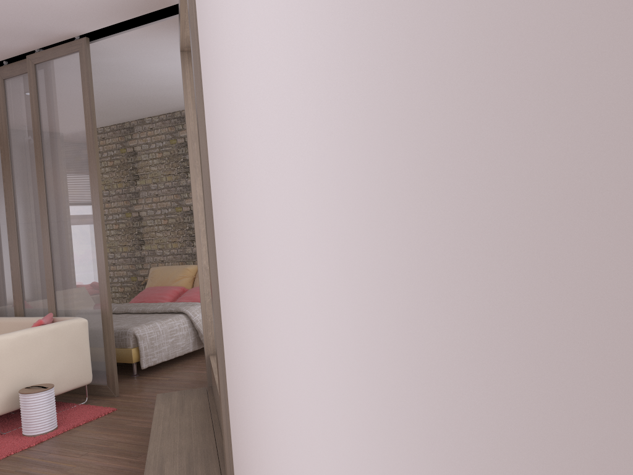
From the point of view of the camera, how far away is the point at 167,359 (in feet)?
19.1

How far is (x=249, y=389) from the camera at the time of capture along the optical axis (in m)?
1.37

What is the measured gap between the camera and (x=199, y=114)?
2243 millimetres

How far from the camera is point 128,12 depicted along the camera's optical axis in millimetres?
4474

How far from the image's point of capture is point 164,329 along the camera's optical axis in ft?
19.2

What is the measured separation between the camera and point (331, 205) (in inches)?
19.6

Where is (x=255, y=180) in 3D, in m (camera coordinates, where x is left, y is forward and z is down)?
(0.11, 0.96, -0.10)

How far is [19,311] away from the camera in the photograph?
551 cm

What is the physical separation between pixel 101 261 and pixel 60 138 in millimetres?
1230

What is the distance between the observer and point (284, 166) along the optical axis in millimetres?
698

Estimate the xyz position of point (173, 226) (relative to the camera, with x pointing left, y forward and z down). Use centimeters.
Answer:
(213, 816, -16)

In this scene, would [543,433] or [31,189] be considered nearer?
[543,433]

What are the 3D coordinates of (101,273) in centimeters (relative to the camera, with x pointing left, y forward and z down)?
(193, 492, 32)

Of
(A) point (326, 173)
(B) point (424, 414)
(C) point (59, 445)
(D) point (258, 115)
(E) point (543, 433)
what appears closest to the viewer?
(E) point (543, 433)

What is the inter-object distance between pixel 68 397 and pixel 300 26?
528 centimetres

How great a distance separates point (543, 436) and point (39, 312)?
5.93 metres

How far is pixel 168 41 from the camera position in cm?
520

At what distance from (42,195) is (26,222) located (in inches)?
17.2

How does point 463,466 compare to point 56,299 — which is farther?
point 56,299

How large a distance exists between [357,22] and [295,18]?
204 millimetres

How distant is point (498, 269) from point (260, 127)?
0.67 metres

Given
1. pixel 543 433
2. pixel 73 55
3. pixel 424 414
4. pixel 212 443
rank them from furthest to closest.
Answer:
1. pixel 73 55
2. pixel 212 443
3. pixel 424 414
4. pixel 543 433

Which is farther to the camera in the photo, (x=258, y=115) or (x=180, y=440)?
(x=180, y=440)
